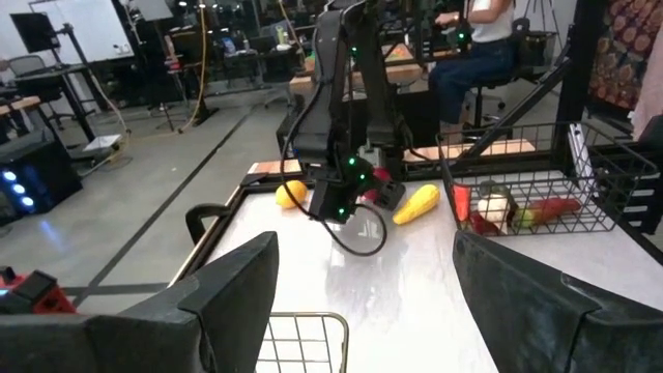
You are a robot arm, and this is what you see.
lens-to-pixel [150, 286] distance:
1843 mm
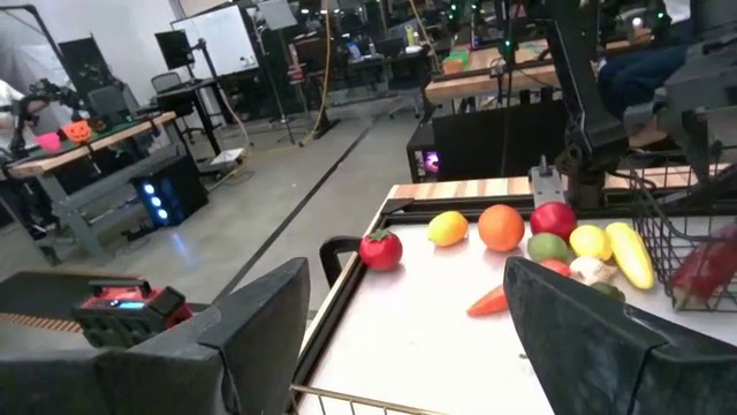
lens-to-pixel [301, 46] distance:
3989 mm
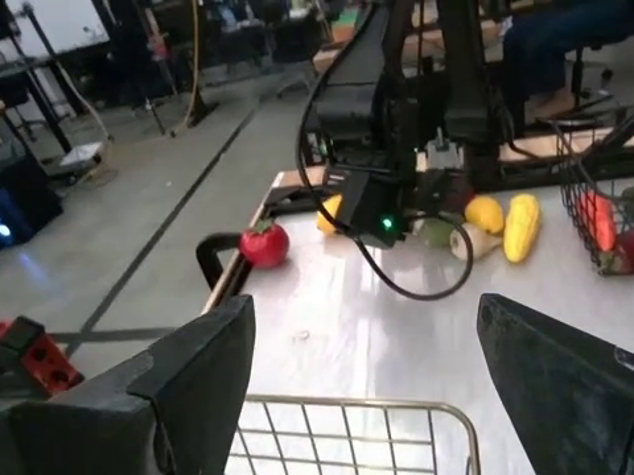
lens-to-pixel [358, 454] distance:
377 mm
